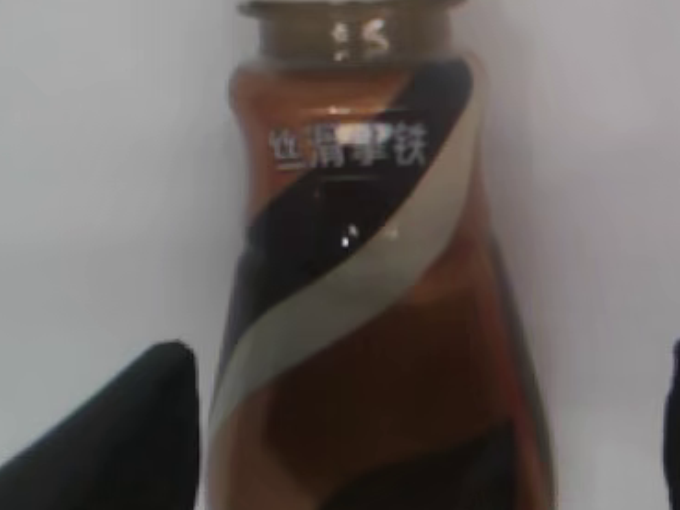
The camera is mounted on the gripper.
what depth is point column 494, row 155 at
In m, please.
I'd say 0.157 metres.

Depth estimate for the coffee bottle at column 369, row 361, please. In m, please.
It's about 0.120 metres away.

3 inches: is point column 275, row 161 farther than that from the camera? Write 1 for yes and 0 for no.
1

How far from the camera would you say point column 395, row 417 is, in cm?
It's 12.1 centimetres away.

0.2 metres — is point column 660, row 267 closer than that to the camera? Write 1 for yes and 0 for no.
1

